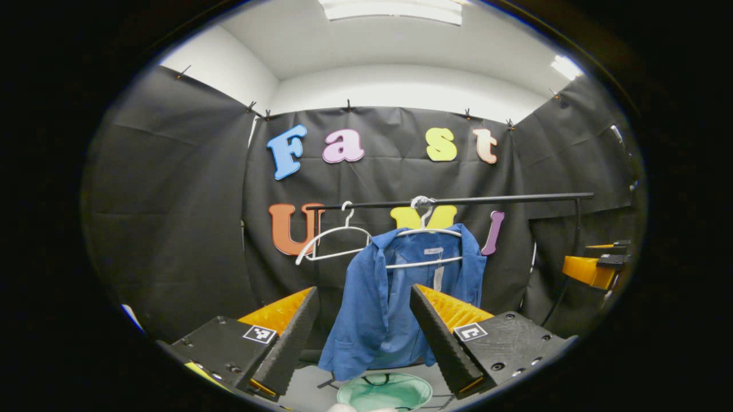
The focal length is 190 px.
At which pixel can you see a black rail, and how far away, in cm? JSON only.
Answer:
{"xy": [487, 200], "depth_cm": 32.6}

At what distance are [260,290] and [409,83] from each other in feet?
6.86

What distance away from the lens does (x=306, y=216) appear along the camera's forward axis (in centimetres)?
87.1

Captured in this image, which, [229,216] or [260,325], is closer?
[260,325]

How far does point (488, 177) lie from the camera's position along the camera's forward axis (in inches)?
31.12

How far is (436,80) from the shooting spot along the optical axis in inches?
44.56

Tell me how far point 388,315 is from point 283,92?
7.067 feet

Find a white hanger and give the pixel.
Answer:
[424,232]

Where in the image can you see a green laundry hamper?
[385, 393]

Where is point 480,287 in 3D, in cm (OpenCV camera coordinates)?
(30.3, 23.2, 37.3)

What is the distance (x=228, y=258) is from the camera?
0.67 m

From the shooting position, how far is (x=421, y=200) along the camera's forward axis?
423mm

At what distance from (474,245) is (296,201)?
80.3 centimetres

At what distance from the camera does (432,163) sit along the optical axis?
0.86 meters

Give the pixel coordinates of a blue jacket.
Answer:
[389, 303]

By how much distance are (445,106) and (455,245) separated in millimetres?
1167

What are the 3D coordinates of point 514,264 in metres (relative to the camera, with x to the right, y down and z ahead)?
(0.816, 0.336, 0.715)

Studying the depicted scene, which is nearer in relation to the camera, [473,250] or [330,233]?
[473,250]

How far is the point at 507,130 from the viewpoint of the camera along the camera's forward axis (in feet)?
2.61

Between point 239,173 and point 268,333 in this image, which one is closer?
point 268,333

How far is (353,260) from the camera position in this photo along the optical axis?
1.321 ft
